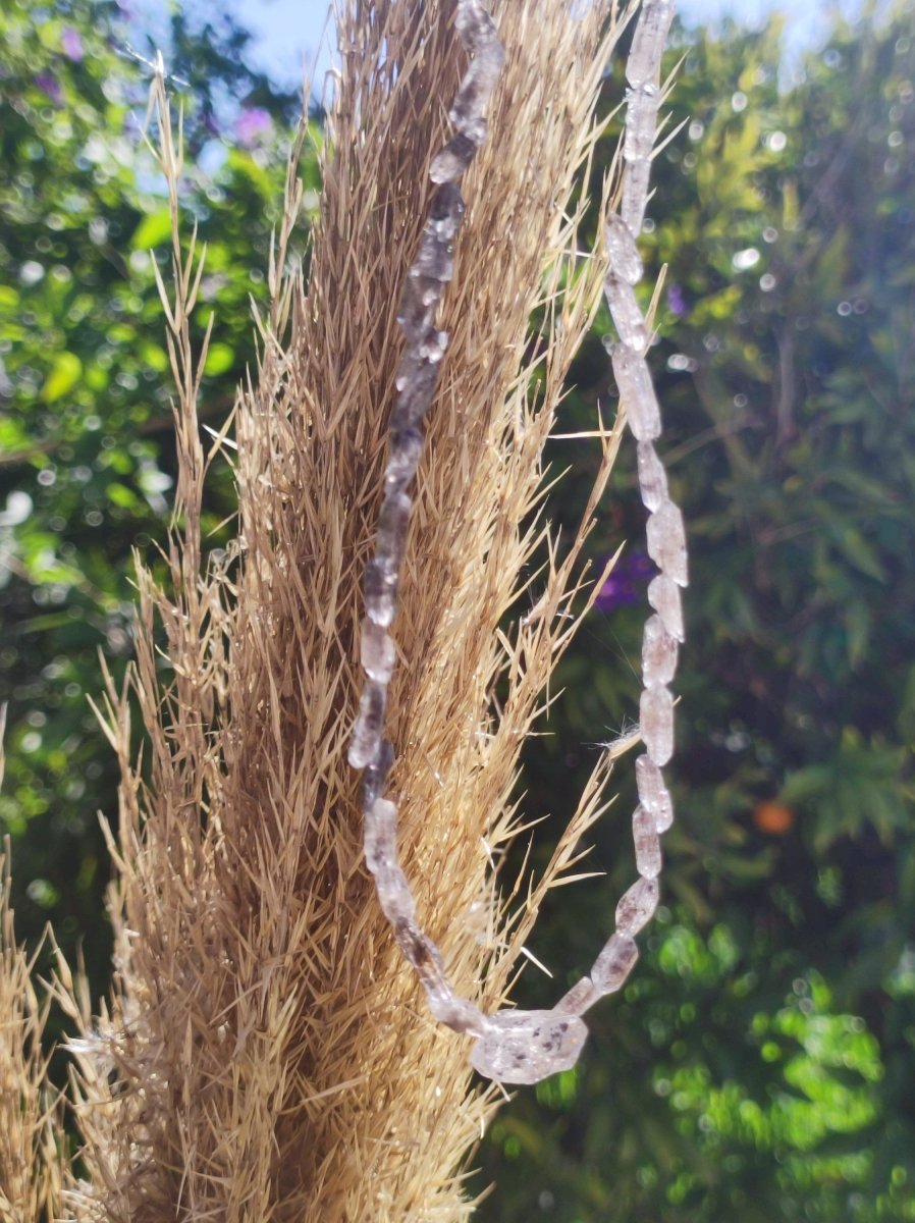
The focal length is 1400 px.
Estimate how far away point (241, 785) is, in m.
0.25
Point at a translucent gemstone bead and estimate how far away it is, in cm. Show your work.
Pixel: (528, 1046)
Opposite edges: (471, 1057), (586, 1033)
Size in pixels = √((586 − 471)² + (1057 − 1033)²) = 117 px
True size ≈ 1.9 cm
Distance from the camera = focal length × true size ÷ size in pixels = 1400 × 1.9 ÷ 117 = 22.7 cm
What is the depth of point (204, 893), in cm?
25.7
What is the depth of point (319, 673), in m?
0.24
